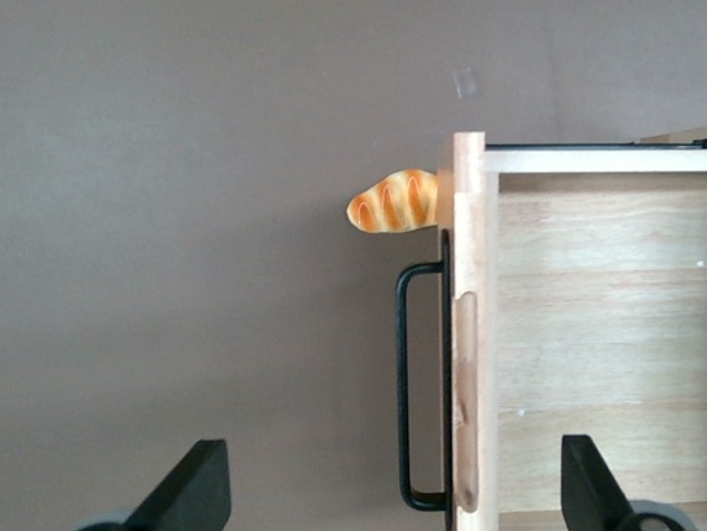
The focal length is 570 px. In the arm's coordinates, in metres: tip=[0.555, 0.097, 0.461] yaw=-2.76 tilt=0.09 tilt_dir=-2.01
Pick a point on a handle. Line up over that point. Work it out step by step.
Handle: pixel (439, 501)
Going straight down, the gripper lands at: (393, 242)
Offset right in the picture ≈ 0.027 m
Offset up in the picture ≈ -0.141 m
Picture right, in the arm's axes = (cos(yaw), sin(yaw)) = (cos(-2.76), sin(-2.76)) = (-0.928, -0.372)
Picture up, in the arm's axes = (-sin(yaw), cos(yaw)) = (0.372, -0.928)
Move = offset right × picture right + offset up × picture up = 0.027 × (-0.928, -0.372) + (-0.141) × (0.372, -0.928) = (-0.078, 0.121) m
Goal = tip + move = (0.555, 0.097) + (-0.078, 0.121) = (0.477, 0.218) m
Distance to move = √((-0.078)² + 0.121²) = 0.144 m
Already lined up (within 0.02 m)? 0.144 ≥ 0.02, so no
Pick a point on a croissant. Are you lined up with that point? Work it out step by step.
Croissant: pixel (397, 204)
Going straight down, the gripper lands at: (393, 242)
Offset right in the picture ≈ 0.005 m
Offset up in the picture ≈ 0.043 m
Picture right, in the arm's axes = (cos(yaw), sin(yaw)) = (cos(-2.76), sin(-2.76)) = (-0.928, -0.372)
Picture up, in the arm's axes = (-sin(yaw), cos(yaw)) = (0.372, -0.928)
Move = offset right × picture right + offset up × picture up = 0.005 × (-0.928, -0.372) + 0.043 × (0.372, -0.928) = (0.011, -0.042) m
Goal = tip + move = (0.555, 0.097) + (0.011, -0.042) = (0.566, 0.055) m
Distance to move = √(0.011² + (-0.042)²) = 0.043 m
Lined up (within 0.02 m)? 0.043 ≥ 0.02, so no
